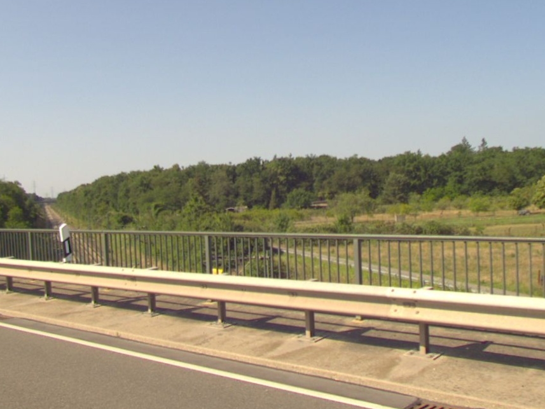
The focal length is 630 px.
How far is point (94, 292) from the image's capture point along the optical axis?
8840 mm

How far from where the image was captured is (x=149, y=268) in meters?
9.92

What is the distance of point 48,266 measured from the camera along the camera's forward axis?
38.7 ft

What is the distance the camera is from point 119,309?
9971 millimetres

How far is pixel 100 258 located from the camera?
10.7 meters

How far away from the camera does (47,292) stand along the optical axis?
957cm

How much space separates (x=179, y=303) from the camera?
25.3 ft

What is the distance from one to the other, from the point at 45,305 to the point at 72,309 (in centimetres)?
47

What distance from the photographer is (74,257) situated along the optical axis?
442 inches

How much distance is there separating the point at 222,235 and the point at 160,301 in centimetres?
6818

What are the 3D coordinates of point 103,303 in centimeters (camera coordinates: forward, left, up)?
(1067, 290, -164)

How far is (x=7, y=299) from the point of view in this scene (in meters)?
11.7

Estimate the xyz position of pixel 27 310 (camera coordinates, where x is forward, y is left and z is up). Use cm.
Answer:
(1058, 420, -175)

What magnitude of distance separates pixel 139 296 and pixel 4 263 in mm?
6040

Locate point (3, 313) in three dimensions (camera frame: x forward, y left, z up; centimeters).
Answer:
(1029, 448, -176)
